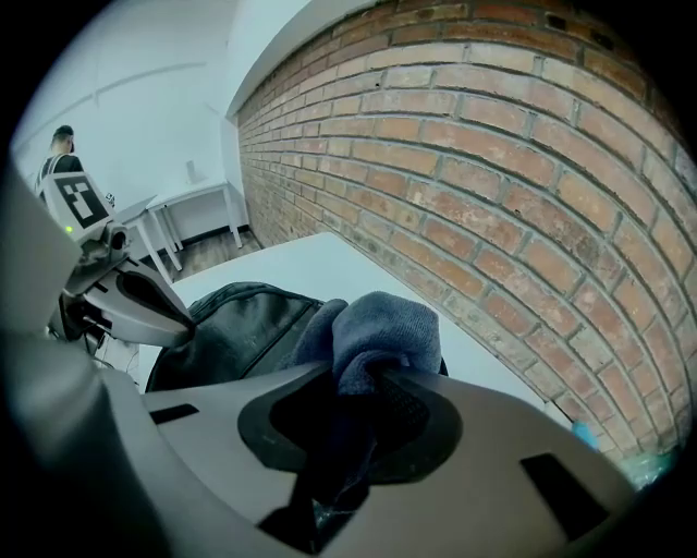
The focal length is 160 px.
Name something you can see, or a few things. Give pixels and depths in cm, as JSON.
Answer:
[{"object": "backpack", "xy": [235, 326], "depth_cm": 15.4}, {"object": "cloth", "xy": [375, 326], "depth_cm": 9.4}]

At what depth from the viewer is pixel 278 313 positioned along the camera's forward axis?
0.167 meters

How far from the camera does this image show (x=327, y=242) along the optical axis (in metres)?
0.515

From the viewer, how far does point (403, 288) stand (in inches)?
15.80

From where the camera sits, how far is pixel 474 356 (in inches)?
10.84

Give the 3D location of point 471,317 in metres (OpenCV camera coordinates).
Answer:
(0.258, 0.081, 0.300)

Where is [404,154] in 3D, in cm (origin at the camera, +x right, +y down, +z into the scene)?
(11.2, -26.0, 28.1)

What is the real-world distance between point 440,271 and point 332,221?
385 millimetres

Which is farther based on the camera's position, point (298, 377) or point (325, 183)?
point (325, 183)

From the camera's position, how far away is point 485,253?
0.797 ft

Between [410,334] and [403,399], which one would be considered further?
[410,334]

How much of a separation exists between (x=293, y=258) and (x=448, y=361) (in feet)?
1.434

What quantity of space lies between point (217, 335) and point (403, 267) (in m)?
0.385

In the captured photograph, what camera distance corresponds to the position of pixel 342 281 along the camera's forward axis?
39.6 cm

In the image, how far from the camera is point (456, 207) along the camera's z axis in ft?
0.831

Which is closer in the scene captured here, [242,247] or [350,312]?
[350,312]

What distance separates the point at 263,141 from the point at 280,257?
3.104ft

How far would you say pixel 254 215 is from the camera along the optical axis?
1509mm
